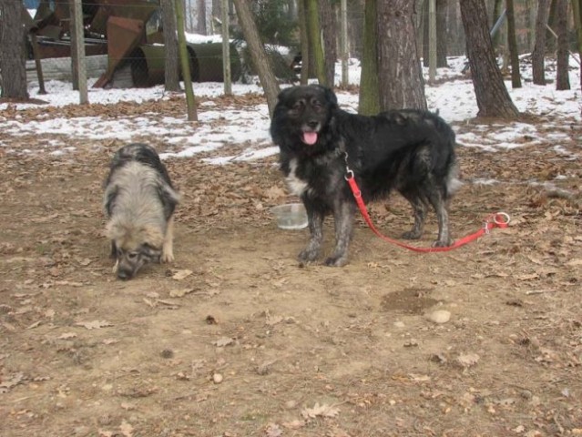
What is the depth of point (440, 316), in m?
4.367
